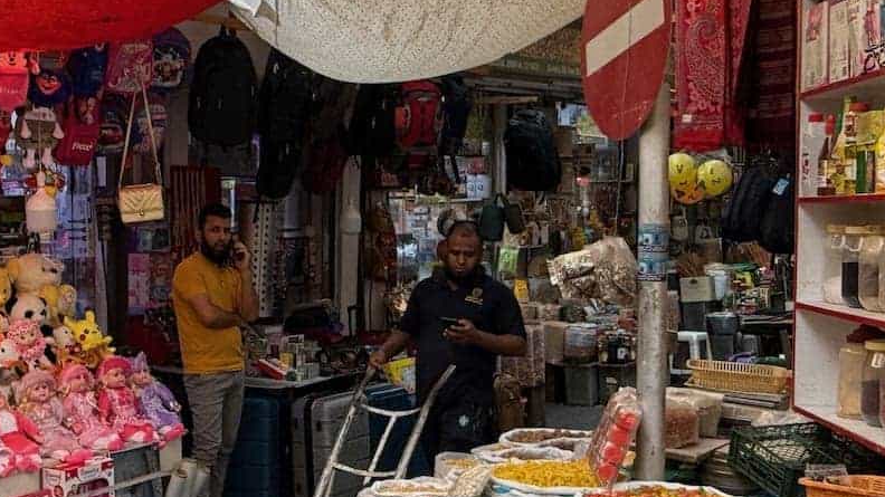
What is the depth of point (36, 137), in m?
6.777
